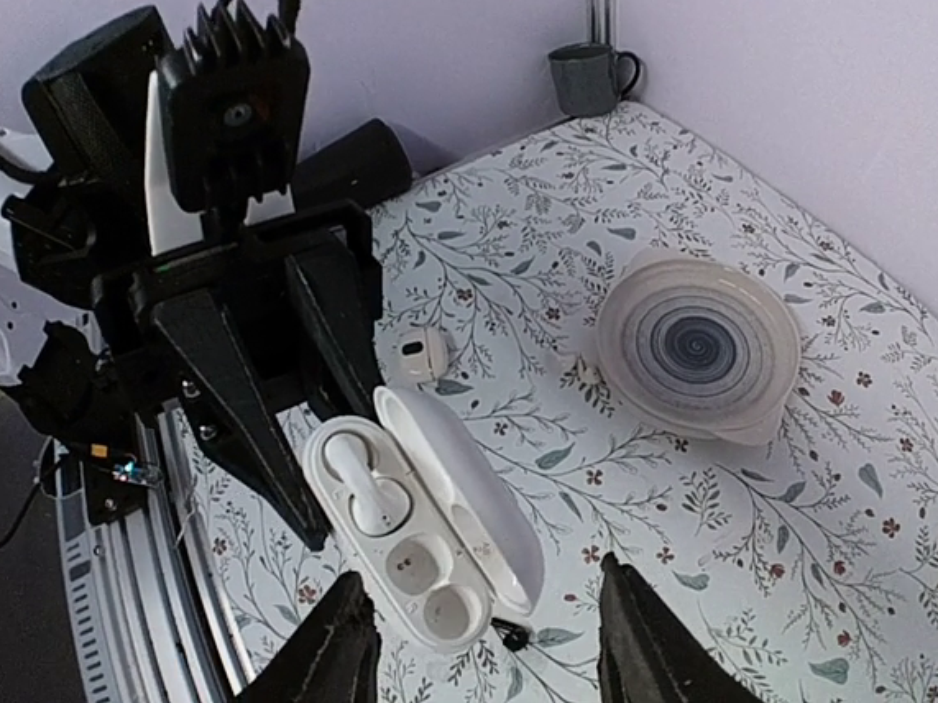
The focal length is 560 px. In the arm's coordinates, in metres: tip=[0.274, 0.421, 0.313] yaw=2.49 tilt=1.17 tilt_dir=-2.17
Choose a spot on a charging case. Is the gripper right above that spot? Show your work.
Charging case: at (460, 565)
Spot straight below the gripper: (504, 623)
Error right in the image: about -0.009 m
Error up in the image: about 0.013 m
Image right, in the arm's axes = (cos(yaw), sin(yaw)) = (cos(2.49), sin(2.49)) = (-0.795, 0.606)
Image up, in the arm's axes = (-sin(yaw), cos(yaw)) = (-0.606, -0.795)
Move = error right * image right + error up * image up = -0.009 * (-0.795, 0.606) + 0.013 * (-0.606, -0.795) = (-0.001, -0.016) m
New position = tip + move = (0.274, 0.421) + (-0.001, -0.016) = (0.273, 0.405) m
Distance to move = sqrt((-0.001)^2 + (-0.016)^2) = 0.016 m
Lined up (within 0.02 m)? 0.016 < 0.02, so yes
